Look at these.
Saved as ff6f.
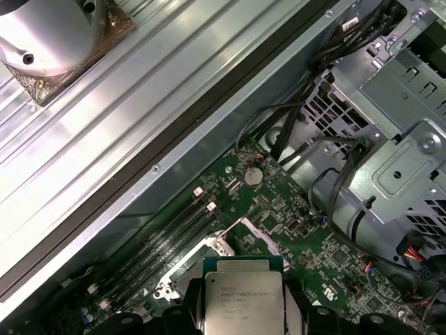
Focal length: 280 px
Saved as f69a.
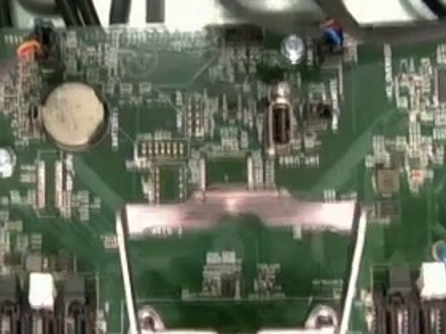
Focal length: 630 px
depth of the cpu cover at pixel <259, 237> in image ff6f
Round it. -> It's 29 cm away.
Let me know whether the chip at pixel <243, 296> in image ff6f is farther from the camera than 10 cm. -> yes
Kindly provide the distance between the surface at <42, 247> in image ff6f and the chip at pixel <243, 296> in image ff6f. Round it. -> About 11 cm, straight-line.
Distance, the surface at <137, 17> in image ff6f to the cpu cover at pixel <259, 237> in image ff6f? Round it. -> Straight line: 32 cm.
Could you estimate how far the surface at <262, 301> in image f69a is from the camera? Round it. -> I'd estimate 20 cm.
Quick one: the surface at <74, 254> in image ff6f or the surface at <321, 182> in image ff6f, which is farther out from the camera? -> The surface at <321, 182> in image ff6f is more distant.
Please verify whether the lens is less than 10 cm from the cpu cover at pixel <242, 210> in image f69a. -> no
